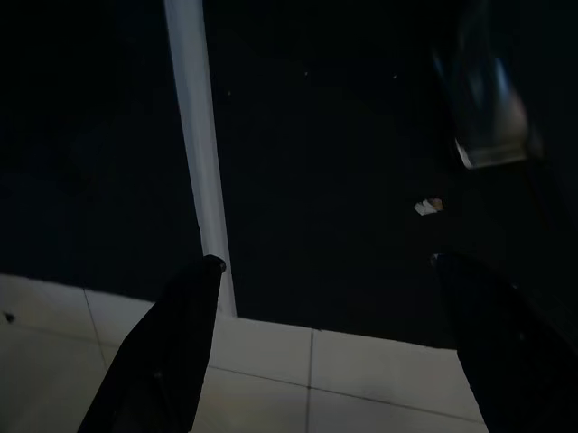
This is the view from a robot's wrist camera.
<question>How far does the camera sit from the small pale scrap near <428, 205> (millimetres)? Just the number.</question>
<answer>503</answer>
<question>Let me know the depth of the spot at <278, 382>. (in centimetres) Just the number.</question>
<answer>85.7</answer>
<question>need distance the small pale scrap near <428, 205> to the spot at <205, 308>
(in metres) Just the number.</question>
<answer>0.466</answer>
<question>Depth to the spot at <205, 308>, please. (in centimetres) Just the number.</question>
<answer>8.6</answer>
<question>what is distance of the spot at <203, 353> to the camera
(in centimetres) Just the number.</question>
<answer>8.5</answer>
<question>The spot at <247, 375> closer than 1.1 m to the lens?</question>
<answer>yes</answer>
